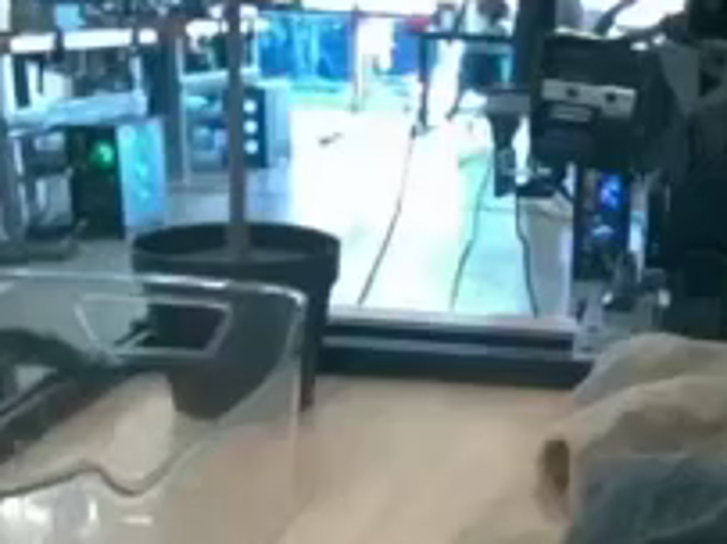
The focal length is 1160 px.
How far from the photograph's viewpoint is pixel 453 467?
0.634 m

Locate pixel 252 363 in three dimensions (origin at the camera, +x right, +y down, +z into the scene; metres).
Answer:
(-0.050, 0.045, 0.584)

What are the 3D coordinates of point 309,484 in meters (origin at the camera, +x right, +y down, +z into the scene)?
(-0.026, 0.111, 0.619)

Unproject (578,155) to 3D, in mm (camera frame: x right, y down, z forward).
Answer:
(110, -59, 594)

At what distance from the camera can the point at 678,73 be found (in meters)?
0.534

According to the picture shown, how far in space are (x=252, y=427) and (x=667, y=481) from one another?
0.657 feet

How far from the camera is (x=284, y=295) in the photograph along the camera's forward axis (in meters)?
0.576

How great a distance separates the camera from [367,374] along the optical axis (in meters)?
0.803

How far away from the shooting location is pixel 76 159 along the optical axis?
14.132 feet

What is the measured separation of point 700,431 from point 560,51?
8.06 inches

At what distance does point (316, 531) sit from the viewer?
558 mm

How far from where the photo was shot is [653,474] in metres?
0.360

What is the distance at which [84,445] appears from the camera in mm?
493

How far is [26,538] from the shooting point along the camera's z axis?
0.361 metres
